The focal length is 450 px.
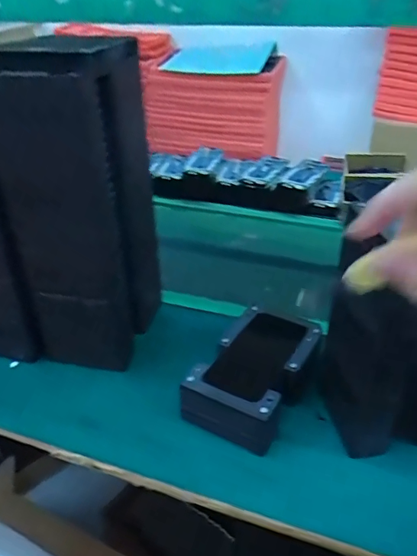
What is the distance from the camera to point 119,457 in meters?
0.50

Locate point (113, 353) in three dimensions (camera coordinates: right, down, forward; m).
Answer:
(-0.132, 0.105, 0.626)

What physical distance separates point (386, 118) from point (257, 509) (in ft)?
6.75

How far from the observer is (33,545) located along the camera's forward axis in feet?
2.32

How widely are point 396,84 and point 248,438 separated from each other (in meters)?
1.78

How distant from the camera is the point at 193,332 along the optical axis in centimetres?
69.5

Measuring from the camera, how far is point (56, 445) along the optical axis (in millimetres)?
517

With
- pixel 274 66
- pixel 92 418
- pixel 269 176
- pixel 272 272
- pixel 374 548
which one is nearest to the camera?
pixel 374 548

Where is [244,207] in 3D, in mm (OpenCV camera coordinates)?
(86, -169, 1099)

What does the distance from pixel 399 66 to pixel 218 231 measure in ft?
3.98

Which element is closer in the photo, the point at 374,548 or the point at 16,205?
the point at 374,548

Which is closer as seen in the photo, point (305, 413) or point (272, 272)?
point (305, 413)

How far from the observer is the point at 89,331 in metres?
0.61

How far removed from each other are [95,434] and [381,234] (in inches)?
16.72

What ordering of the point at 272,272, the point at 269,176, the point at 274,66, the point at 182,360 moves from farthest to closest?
the point at 274,66, the point at 269,176, the point at 272,272, the point at 182,360

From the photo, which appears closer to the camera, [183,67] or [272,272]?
[272,272]

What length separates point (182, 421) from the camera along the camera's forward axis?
54.4 centimetres

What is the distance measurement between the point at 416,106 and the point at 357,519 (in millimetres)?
2024

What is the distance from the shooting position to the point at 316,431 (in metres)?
0.53

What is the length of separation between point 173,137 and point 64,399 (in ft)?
5.99

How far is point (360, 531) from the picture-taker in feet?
1.37

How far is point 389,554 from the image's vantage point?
40.2cm

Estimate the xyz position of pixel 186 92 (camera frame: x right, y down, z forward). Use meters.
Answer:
(-0.090, -0.769, 1.921)
